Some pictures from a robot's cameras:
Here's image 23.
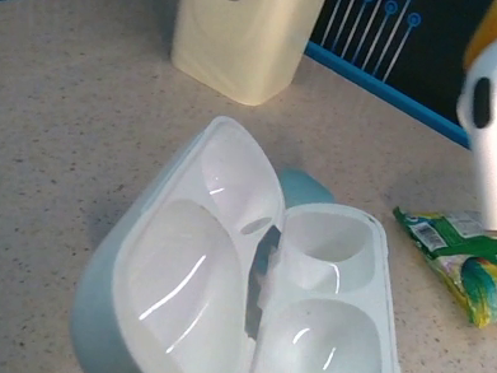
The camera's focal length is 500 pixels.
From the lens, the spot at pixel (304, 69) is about 66.2 cm away.
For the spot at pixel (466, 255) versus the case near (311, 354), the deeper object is the spot at pixel (466, 255).
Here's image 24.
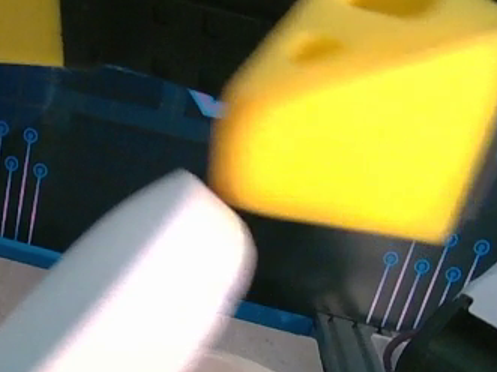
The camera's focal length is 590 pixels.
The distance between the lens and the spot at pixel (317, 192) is 7.5 cm.
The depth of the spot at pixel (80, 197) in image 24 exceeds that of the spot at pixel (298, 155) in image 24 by 62.1 cm.
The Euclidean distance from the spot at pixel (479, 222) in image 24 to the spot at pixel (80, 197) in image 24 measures 45.9 cm.
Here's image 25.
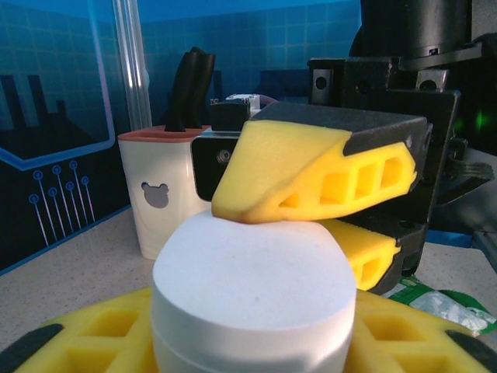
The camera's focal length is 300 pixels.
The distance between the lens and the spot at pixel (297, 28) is 56.5 cm.
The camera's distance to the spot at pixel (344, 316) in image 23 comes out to 7.0 cm.
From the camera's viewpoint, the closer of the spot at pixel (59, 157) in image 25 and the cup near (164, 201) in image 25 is the cup near (164, 201) in image 25.
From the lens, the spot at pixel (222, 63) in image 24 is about 15.6 cm away.
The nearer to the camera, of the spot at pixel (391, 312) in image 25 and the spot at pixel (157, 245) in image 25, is the spot at pixel (391, 312) in image 25.
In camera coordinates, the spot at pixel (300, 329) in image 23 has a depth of 6.9 cm.
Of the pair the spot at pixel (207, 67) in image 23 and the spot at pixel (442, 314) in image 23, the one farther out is the spot at pixel (207, 67) in image 23.
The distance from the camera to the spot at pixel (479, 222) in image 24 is 69.0 cm.
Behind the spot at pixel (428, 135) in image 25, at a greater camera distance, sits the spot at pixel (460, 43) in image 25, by 6.1 cm.
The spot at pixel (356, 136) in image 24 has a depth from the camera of 7.2 cm.
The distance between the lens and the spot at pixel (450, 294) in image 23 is 39.9 cm.
